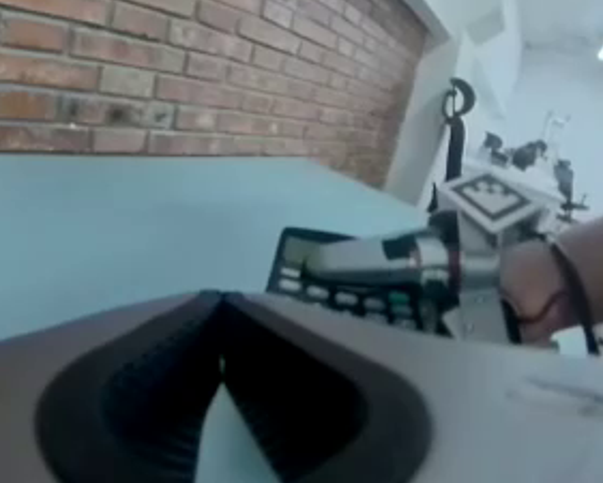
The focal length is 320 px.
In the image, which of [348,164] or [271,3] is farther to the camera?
[348,164]

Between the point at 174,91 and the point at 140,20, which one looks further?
the point at 174,91

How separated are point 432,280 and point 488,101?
13.569 ft

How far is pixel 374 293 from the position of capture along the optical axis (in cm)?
27.5

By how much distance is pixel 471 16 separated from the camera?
1.31 metres

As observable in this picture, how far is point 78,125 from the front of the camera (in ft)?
1.47

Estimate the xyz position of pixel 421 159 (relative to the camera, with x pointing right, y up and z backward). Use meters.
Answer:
(0.620, 0.385, -1.644)

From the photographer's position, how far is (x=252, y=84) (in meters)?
0.72

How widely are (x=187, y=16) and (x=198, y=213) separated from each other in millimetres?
391

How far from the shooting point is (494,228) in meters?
0.23

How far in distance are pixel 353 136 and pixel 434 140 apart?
0.58 metres

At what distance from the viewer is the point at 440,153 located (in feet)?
5.22

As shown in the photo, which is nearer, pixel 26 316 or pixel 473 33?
pixel 26 316

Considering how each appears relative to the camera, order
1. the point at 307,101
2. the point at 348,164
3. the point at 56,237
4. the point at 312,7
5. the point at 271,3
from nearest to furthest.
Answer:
the point at 56,237, the point at 271,3, the point at 312,7, the point at 307,101, the point at 348,164

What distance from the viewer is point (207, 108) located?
0.65 m

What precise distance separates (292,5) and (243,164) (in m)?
0.43

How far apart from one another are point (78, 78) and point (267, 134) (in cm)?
52.5

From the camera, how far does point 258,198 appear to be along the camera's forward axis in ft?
2.01

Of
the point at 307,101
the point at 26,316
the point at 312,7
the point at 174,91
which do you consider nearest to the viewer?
the point at 26,316

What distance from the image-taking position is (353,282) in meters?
0.27

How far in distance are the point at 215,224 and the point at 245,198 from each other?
132 mm

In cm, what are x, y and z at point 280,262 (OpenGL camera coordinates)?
(-1.8, -1.8, -28.5)

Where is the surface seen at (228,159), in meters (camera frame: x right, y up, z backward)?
(-0.171, 0.192, -0.752)
